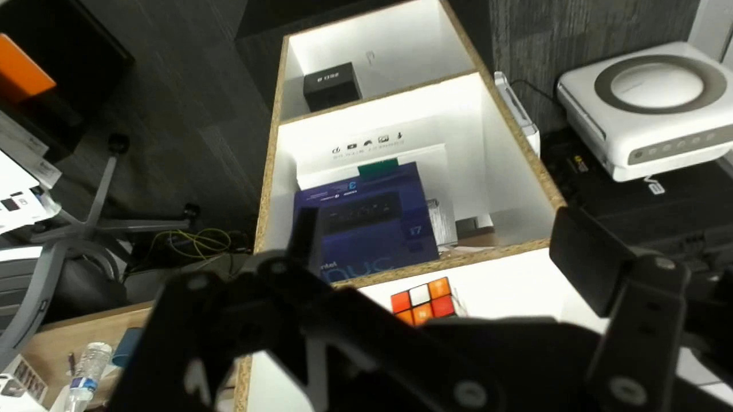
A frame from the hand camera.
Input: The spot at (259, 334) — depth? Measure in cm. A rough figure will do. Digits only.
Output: 11
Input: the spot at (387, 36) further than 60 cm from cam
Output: yes
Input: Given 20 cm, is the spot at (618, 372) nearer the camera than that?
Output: yes
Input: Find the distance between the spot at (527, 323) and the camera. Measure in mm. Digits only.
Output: 96
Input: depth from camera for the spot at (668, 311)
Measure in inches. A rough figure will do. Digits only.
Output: 4
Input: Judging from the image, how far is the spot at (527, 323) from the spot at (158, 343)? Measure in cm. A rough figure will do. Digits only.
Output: 8
